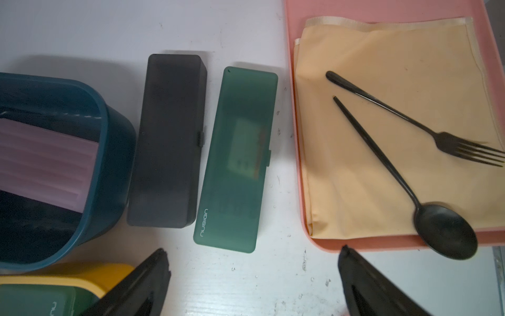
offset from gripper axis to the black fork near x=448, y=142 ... right by 9.4 in / up by 0.2 in
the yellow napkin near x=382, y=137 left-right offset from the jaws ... right by 6.3 in
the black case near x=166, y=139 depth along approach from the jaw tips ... 5.2 in
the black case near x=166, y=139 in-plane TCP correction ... left by 4.1 in / up by 0.5 in
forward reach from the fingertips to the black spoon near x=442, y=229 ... 3.0 in
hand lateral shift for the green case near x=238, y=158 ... left by 0.7 in
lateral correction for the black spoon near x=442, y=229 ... right
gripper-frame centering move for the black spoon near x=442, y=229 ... right by 8.0 in / down by 2.5 in
